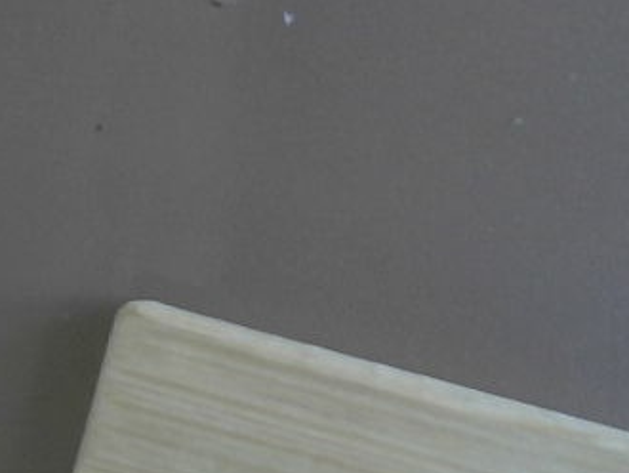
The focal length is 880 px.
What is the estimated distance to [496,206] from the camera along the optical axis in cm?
19.4

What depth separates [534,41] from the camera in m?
0.20

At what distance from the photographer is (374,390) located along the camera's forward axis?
0.579 ft

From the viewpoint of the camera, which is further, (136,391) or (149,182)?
(149,182)

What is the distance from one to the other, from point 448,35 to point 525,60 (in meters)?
0.02

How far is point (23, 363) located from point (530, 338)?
115mm

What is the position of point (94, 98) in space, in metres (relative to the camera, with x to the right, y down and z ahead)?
(-0.050, -0.032, 0.204)

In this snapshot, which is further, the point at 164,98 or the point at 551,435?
the point at 164,98

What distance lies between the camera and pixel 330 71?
199 millimetres

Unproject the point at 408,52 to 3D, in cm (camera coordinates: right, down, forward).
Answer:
(2.1, -4.1, 19.7)

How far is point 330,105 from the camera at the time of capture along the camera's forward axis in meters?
0.20

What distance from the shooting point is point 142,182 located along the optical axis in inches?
7.93

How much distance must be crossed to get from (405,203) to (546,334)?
4.2cm

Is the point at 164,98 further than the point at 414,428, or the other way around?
the point at 164,98

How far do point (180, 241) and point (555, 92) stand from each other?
0.293 feet

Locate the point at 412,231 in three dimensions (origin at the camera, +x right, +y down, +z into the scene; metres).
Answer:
(0.022, -0.001, 0.195)

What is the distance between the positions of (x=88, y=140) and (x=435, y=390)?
96mm

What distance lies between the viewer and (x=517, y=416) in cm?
17.5

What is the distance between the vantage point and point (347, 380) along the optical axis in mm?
177

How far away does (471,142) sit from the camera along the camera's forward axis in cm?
19.5

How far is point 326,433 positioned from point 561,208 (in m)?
0.07
